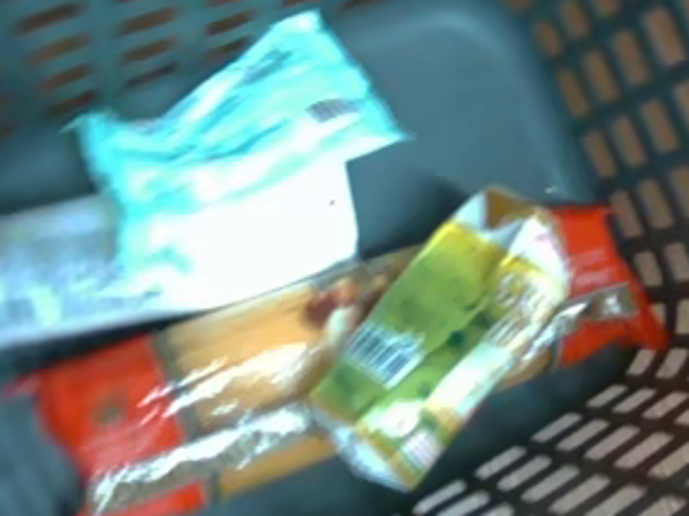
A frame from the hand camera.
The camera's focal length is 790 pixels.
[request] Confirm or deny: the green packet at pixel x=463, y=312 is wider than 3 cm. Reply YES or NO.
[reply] YES
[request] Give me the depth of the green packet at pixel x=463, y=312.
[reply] Its depth is about 33.6 cm.
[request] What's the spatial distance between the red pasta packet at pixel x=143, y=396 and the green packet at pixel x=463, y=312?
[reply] Just about 13.9 cm.
